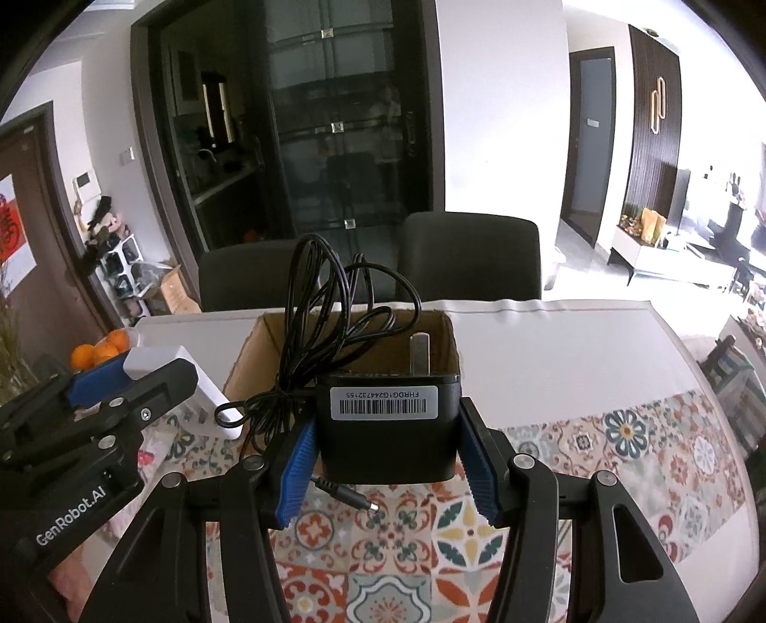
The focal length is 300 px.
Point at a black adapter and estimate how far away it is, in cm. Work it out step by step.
Position in the image: (386, 421)
Endpoints: (317, 411), (458, 407)
Size in pixels = sqrt((458 - 317)**2 + (411 - 407)**2) = 141 px
True size ~ 5.0 cm
Distance from the camera = focal length * true size / size in pixels = 300 * 5.0 / 141 = 10.6 cm
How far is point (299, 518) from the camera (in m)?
0.298
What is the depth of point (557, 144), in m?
0.991
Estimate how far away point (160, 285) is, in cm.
134.8
